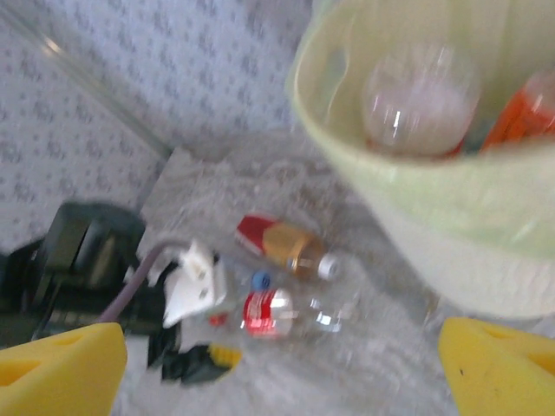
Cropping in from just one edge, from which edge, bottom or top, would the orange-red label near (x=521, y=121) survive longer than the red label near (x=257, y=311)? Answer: bottom
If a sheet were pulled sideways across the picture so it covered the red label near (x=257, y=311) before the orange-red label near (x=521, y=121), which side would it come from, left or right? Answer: left
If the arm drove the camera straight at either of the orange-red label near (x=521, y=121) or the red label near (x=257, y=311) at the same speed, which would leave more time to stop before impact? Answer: the red label
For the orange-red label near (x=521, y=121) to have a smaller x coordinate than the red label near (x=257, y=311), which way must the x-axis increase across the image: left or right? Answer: left
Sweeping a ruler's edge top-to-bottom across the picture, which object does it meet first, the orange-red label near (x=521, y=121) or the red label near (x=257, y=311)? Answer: the orange-red label
